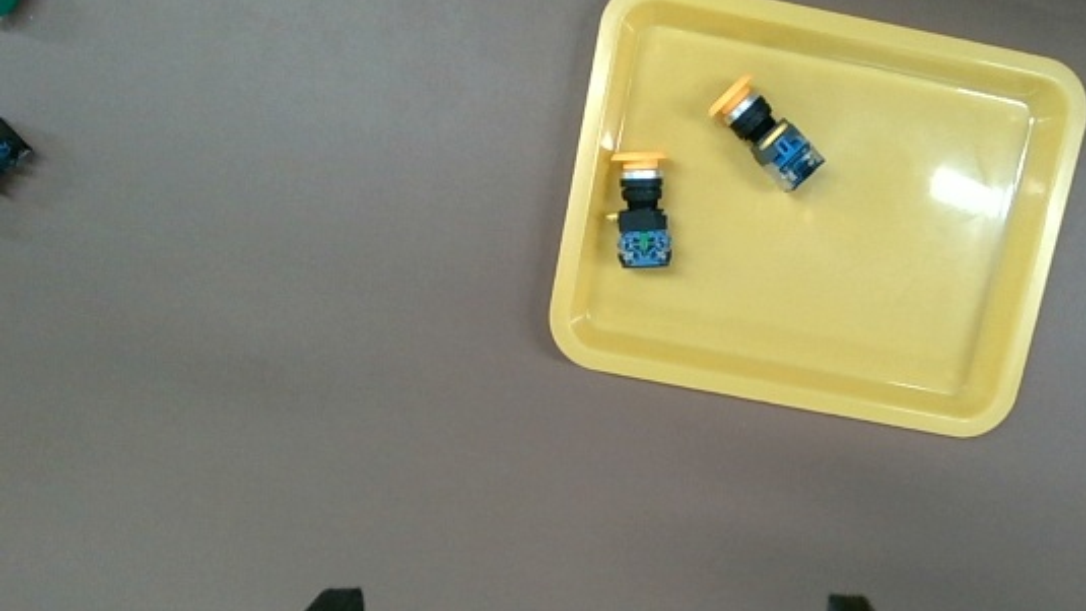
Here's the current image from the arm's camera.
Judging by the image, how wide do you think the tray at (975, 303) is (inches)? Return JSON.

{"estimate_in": 13.1}

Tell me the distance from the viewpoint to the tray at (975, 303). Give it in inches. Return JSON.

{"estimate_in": 22.4}

